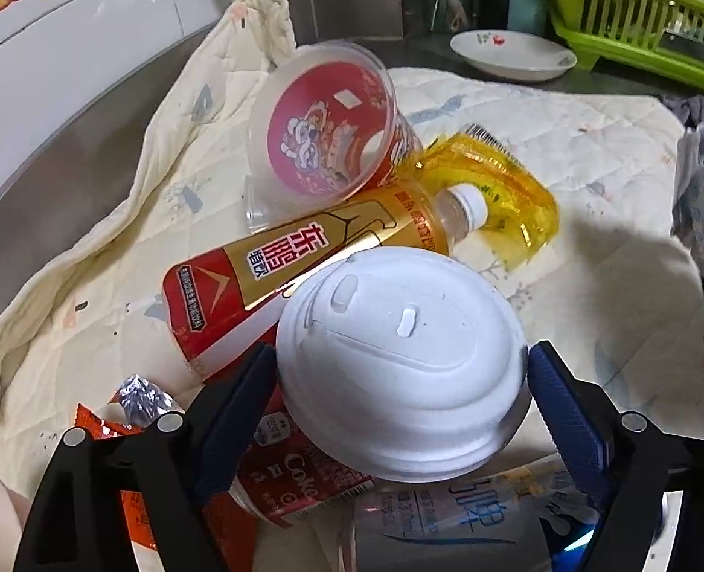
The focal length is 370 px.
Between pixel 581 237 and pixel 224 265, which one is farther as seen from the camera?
pixel 581 237

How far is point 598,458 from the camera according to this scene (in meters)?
0.061

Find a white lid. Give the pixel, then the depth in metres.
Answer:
(400, 363), 0.106 metres

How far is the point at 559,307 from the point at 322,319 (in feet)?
0.506

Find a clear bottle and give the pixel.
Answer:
[442,550]

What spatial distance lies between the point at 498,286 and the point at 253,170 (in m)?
0.160

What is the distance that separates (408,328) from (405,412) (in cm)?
2.9

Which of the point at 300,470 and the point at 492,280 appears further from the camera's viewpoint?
the point at 492,280

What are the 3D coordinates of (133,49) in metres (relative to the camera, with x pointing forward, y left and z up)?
(0.283, 0.242, 0.235)

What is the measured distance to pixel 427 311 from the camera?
0.393ft

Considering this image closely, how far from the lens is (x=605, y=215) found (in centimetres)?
22.8

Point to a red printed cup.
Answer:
(327, 127)

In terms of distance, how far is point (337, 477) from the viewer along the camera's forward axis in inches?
4.54

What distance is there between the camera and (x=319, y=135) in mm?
209

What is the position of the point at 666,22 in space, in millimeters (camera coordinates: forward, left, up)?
(279, -437, 367)

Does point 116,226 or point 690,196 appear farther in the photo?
point 116,226

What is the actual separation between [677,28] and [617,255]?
450mm

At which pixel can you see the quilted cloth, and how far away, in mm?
[581,146], 280 mm

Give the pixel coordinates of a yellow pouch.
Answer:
[496, 195]

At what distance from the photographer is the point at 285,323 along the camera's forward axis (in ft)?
0.391

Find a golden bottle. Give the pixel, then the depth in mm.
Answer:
[303,261], 164 mm

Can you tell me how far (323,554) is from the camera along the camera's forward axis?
0.141 m

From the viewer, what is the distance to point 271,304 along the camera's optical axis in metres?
0.156
